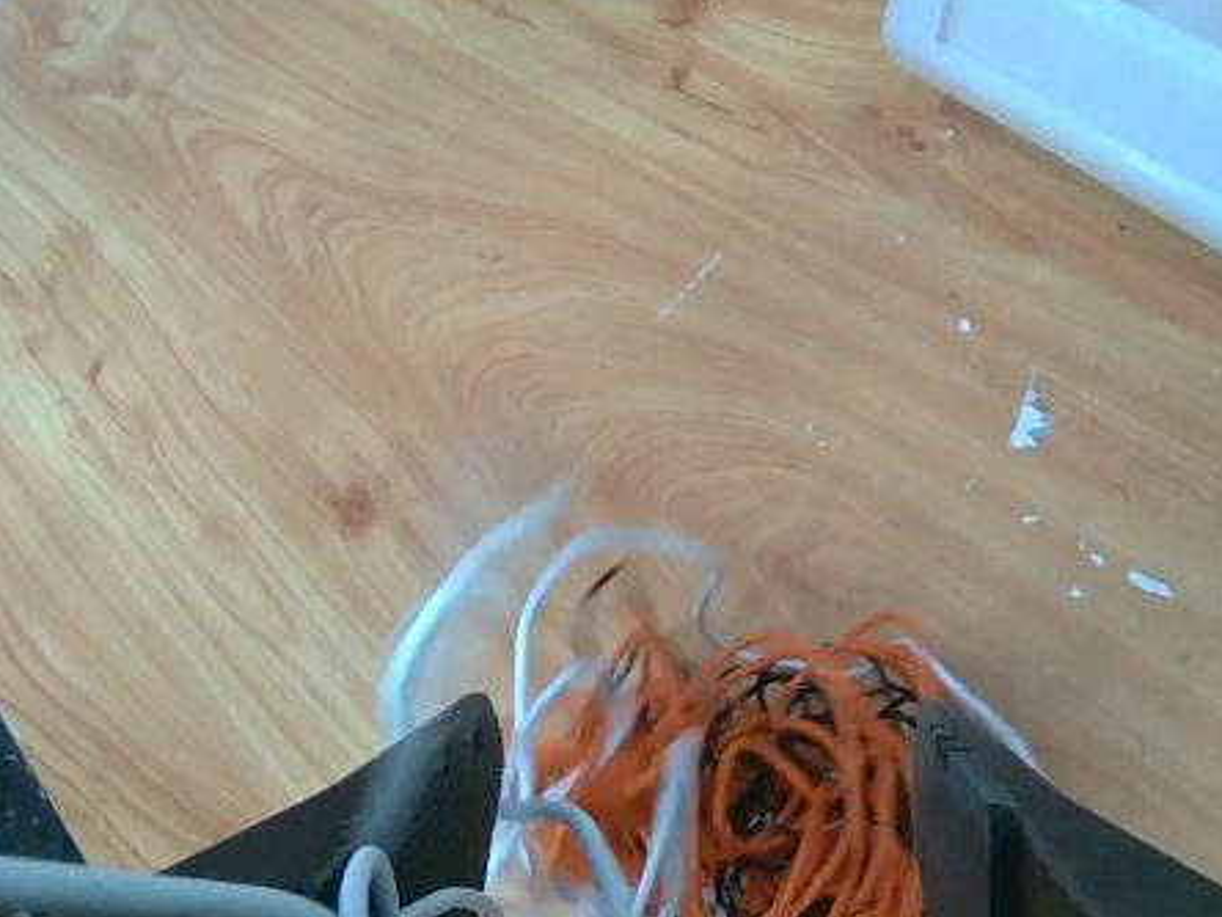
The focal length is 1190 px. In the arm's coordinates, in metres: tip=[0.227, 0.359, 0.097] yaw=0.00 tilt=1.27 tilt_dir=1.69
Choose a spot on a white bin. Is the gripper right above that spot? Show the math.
White bin: pixel (1063, 17)
Going straight down, the gripper lands at: (850, 817)
Error right in the picture ~ 0.052 m
Error up in the picture ~ 0.141 m
Picture right, in the arm's axes = (cos(yaw), sin(yaw)) = (cos(0.00), sin(0.00)) = (1.000, 0.000)
Picture up, in the arm's axes = (-sin(yaw), cos(yaw)) = (0.000, 1.000)
Move = error right * picture right + error up * picture up = 0.052 * (1.000, 0.000) + 0.141 * (0.000, 1.000) = (0.052, 0.141) m
New position = tip + move = (0.227, 0.359) + (0.052, 0.141) = (0.279, 0.500) m
Length of the move = sqrt(0.052**2 + 0.141**2) = 0.150 m
Lined up (within 0.02 m)? 0.150 >= 0.02, so no
